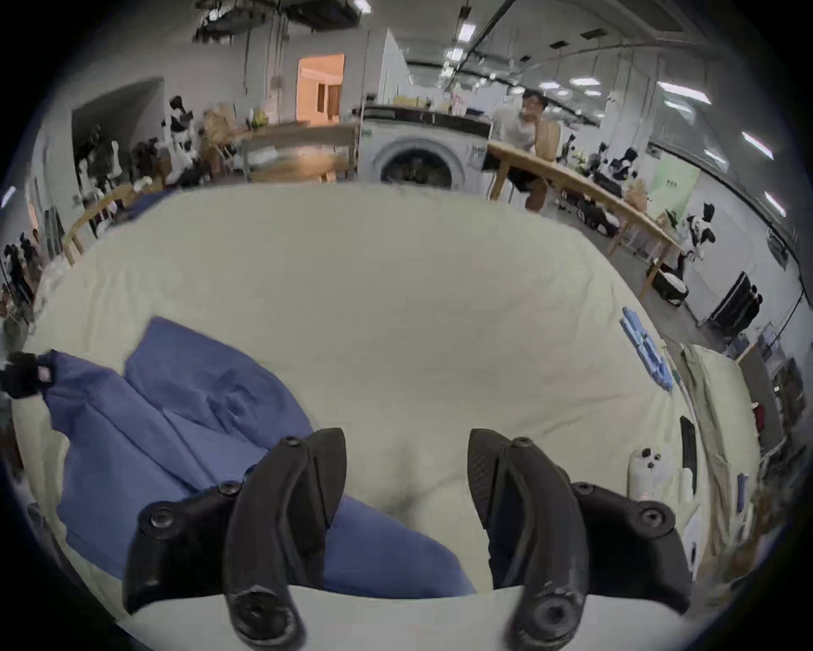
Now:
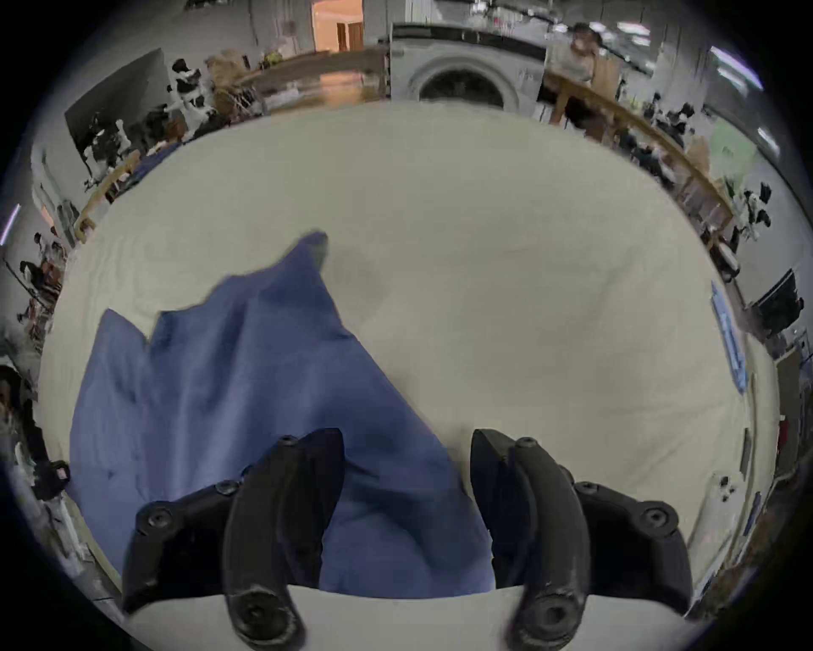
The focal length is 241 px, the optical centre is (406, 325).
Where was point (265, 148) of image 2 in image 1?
[252, 222]
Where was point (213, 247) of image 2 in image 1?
[217, 298]
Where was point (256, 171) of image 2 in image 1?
[246, 242]
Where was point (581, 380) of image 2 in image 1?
[461, 384]
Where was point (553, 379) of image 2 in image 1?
[438, 383]
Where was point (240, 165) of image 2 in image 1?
[232, 234]
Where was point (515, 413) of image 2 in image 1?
[410, 401]
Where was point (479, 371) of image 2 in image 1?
[387, 377]
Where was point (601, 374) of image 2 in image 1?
[479, 380]
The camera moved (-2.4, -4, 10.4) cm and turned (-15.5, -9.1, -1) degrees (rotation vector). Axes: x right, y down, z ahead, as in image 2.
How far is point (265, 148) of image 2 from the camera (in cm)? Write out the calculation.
In image 1: (252, 222)
Lens distortion: too large to triangulate
Depth ~ 29.9 cm
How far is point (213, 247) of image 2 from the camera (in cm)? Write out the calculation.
In image 1: (217, 298)
Lens distortion: too large to triangulate
Depth ~ 18.6 cm
